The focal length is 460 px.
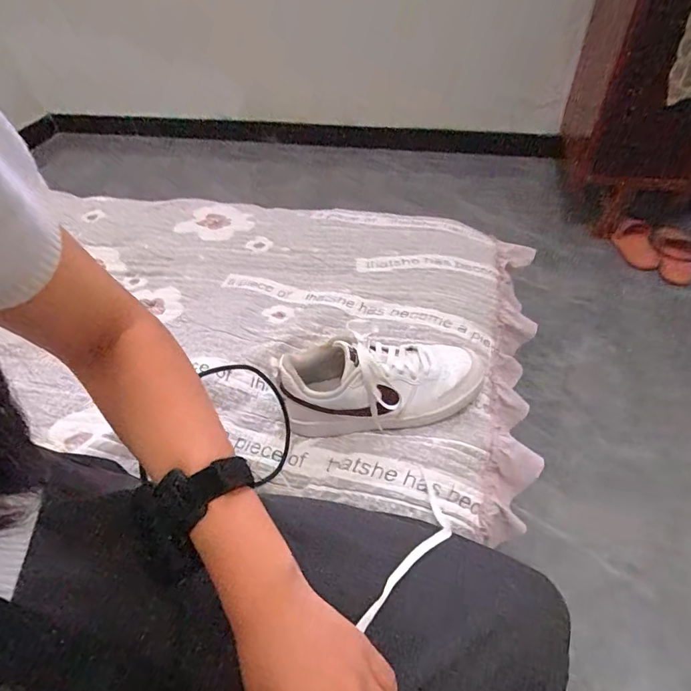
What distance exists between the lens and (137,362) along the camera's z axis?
0.989 ft

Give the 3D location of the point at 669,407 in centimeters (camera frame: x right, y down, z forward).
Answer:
(75.3, 14.3, 106.8)

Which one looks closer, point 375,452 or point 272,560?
point 272,560

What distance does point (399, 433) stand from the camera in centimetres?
53.8

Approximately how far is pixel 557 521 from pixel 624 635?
202mm

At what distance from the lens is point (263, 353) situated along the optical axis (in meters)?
0.619

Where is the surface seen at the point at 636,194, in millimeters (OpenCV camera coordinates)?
(989, -512, 1564)

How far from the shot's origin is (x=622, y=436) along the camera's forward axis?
3.375ft

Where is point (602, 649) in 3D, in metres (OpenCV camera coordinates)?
(0.424, 0.501, 0.759)

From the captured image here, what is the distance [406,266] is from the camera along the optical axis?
73.7 cm

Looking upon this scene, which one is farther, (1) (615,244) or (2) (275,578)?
(1) (615,244)

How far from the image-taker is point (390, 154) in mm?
1930

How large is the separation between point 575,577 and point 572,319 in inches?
29.13

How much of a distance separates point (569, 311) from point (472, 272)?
29.60 inches

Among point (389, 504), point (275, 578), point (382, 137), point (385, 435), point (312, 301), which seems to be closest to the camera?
point (275, 578)

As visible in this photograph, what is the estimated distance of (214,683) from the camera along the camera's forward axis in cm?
32.9

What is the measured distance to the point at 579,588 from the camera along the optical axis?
0.818 m

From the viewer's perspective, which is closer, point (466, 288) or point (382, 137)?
point (466, 288)

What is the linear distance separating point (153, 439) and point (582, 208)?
1852mm

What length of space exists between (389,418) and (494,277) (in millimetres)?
354

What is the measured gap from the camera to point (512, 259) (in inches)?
32.30

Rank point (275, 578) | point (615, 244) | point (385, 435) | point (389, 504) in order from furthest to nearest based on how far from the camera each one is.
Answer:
point (615, 244), point (385, 435), point (389, 504), point (275, 578)

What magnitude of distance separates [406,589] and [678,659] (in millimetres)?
692
